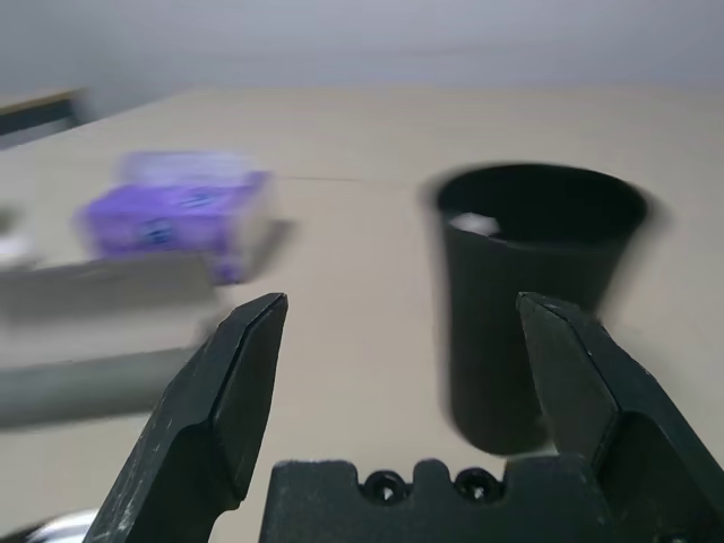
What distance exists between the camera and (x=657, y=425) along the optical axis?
71 millimetres

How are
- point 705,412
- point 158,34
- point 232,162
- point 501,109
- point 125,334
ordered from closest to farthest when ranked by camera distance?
point 705,412 < point 125,334 < point 232,162 < point 501,109 < point 158,34

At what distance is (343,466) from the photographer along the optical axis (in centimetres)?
6.2

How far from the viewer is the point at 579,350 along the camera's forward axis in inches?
3.55

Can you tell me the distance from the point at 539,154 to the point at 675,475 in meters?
0.64

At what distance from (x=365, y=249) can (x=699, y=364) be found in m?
0.26

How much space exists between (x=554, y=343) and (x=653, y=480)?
0.04 meters

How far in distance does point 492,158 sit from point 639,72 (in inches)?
23.63

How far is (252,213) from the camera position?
0.38 m

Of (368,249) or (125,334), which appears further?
(368,249)

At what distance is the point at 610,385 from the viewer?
0.262 feet

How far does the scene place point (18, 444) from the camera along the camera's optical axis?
230 mm

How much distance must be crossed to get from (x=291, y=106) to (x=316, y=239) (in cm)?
69.0

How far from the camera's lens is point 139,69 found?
1.31 meters

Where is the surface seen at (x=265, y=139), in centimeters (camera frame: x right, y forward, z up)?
(-15.8, 76.8, 22.7)

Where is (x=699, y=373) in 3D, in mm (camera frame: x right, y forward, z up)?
(201, 258, -60)

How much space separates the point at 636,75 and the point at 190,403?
116.9 centimetres

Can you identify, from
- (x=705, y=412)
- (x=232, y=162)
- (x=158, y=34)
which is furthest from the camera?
(x=158, y=34)

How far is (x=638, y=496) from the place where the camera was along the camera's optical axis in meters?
0.07

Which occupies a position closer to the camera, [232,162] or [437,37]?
[232,162]

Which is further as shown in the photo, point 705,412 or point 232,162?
point 232,162

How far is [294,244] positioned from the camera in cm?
42.0

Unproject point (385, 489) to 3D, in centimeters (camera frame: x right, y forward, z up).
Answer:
(0.4, 6.2, -3.1)
